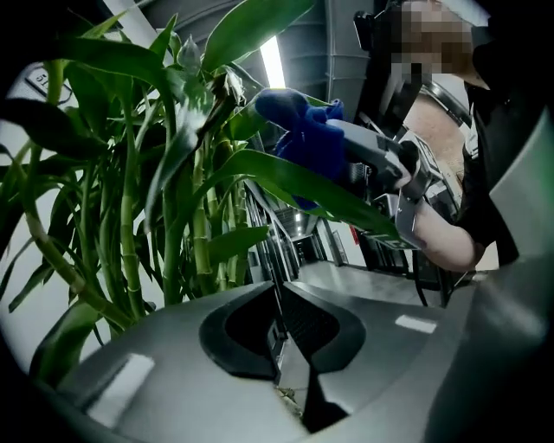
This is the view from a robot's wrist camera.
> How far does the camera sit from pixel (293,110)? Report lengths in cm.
9.1 cm
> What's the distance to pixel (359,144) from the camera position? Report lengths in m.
0.111 m
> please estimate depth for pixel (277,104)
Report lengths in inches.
3.5 in
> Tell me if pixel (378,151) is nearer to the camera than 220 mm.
yes
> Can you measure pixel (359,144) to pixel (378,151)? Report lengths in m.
0.023 m
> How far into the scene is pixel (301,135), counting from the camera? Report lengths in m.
0.104 m
